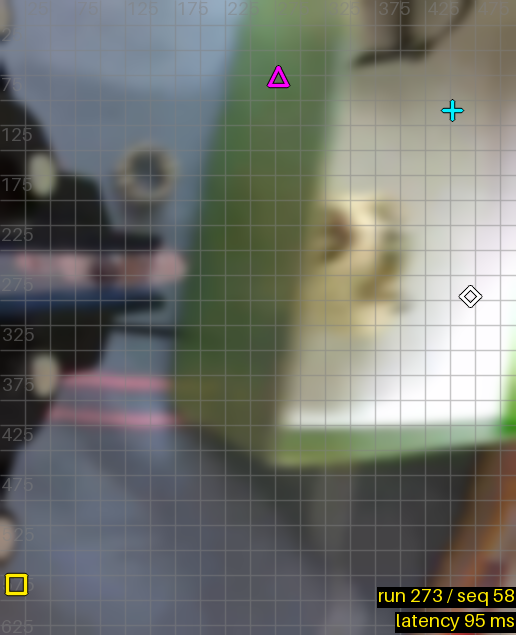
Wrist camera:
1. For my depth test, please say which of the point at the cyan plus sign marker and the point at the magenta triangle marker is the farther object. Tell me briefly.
My answer is the point at the cyan plus sign marker.
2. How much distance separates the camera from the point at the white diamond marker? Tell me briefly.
About 31.7 centimetres.
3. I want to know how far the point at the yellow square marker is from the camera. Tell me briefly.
18.0 centimetres or so.
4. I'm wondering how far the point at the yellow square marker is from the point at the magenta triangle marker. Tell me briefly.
It comes to 22.3 centimetres.
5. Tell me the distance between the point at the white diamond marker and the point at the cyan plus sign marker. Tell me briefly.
It comes to 11.9 centimetres.
